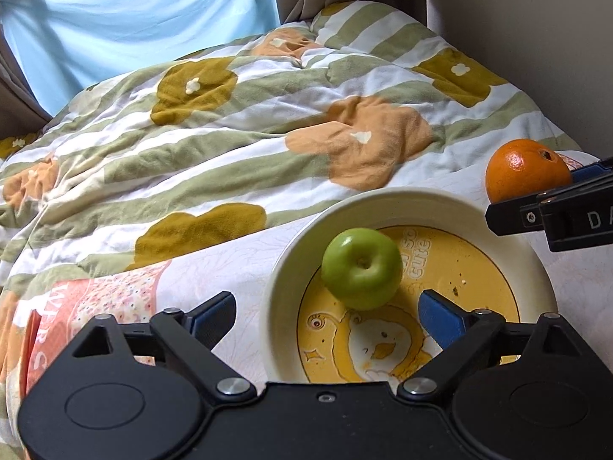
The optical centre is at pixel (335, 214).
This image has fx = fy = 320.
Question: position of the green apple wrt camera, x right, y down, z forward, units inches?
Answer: (0.8, 1.0, 7.3)

